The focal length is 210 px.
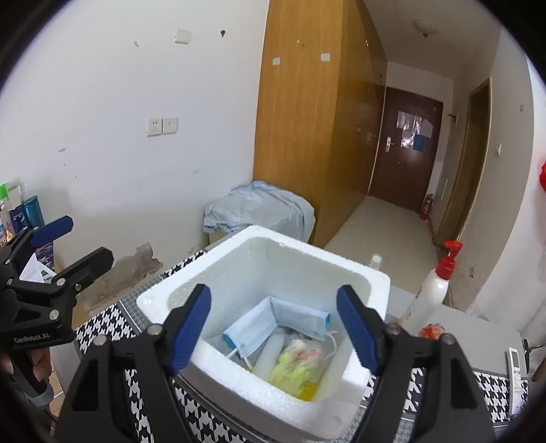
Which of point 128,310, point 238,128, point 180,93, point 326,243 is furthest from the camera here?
point 326,243

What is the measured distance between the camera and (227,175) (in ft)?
4.518

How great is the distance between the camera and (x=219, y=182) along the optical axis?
1348 mm

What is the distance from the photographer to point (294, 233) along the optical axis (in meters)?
1.291

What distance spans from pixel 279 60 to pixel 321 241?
1.470 m

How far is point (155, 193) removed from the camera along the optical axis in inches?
38.17

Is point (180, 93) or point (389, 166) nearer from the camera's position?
point (180, 93)

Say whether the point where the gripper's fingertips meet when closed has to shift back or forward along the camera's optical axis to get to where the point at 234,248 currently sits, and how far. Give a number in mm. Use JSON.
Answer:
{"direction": "forward", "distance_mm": 91}

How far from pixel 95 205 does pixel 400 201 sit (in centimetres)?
393.5

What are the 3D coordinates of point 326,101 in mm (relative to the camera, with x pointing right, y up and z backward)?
(322, 802, -1071)

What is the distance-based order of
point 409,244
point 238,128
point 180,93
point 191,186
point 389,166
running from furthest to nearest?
point 389,166
point 409,244
point 238,128
point 191,186
point 180,93

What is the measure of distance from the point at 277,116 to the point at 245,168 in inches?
18.07

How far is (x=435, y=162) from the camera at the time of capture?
8.327 feet

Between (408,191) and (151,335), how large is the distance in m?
3.850

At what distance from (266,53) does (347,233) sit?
1.891m

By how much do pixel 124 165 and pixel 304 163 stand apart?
1079mm

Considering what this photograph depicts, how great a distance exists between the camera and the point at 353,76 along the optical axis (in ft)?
3.783

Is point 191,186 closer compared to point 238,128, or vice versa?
point 191,186

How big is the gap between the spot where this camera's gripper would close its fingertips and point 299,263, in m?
0.110

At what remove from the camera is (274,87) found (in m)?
1.203

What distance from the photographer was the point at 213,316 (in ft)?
0.725

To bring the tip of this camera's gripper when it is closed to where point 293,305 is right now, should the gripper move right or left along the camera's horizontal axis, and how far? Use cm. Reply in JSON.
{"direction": "right", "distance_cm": 2.5}

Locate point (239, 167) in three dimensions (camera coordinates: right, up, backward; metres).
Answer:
(-0.243, 0.464, -1.452)

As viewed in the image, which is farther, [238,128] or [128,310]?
[238,128]

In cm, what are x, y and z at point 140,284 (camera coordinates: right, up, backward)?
(-79.9, -31.8, -104.6)

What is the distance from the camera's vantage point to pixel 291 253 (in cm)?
23.7

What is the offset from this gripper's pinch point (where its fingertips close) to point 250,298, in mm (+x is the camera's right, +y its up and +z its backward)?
(-33, -56, -150)
